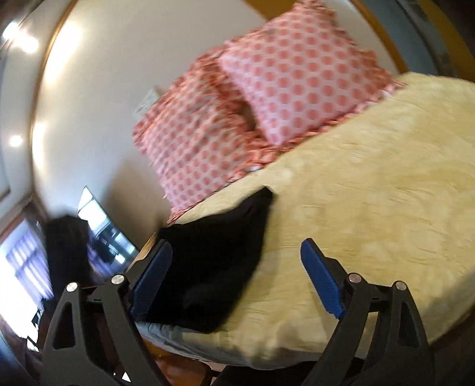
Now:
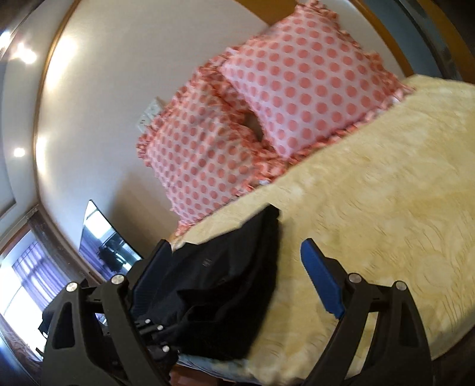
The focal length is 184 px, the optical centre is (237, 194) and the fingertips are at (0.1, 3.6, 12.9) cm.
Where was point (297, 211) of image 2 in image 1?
[286, 191]
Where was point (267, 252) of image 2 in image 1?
[255, 230]
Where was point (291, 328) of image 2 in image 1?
[275, 296]
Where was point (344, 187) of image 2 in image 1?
[331, 168]
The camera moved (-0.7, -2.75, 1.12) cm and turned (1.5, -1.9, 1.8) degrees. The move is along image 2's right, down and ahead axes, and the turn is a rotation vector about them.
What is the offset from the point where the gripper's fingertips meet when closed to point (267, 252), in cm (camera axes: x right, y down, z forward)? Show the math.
Same point in image 1: (255, 230)
Lens distortion: too large to triangulate
Estimated depth ≈ 20.9 cm
Right of the camera ≈ 3.5 cm
Down from the camera ≈ 6.8 cm
Offset = (right, down, depth) - fingertips = (3.5, 6.8, 20.9) - (0.1, 3.6, 12.9) = (3.4, 3.2, 8.0) cm
Between the fingers? no
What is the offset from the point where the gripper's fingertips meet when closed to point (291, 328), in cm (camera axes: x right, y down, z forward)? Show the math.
Same point in image 1: (275, 296)
Lens distortion: too large to triangulate
Estimated depth ≈ 12.6 cm
Right of the camera ≈ 4.8 cm
Down from the camera ≈ 11.9 cm
Offset = (right, down, depth) - fingertips = (4.8, 11.9, 12.6) - (0.1, 3.6, 12.9) = (4.7, 8.3, -0.3) cm
Between the fingers? no
